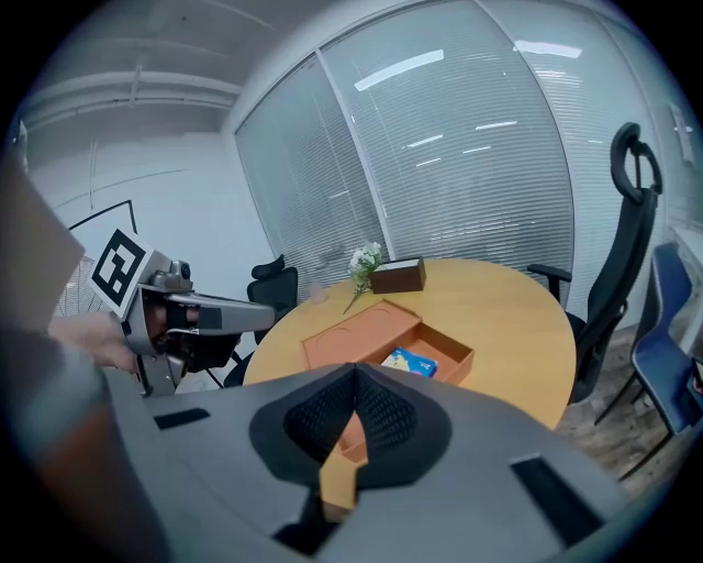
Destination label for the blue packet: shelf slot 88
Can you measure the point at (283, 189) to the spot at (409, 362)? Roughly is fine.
roughly 1398 mm
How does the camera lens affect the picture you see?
The wide fisheye lens curves the scene and leaves dark corners.
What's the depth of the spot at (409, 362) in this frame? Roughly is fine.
Roughly 281 mm.
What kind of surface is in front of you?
It is a yellowish, wood-toned table with a rounded edge.
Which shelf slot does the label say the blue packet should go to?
The label says it should go to shelf slot 88.
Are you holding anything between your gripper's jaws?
Nothing that can be clearly seen
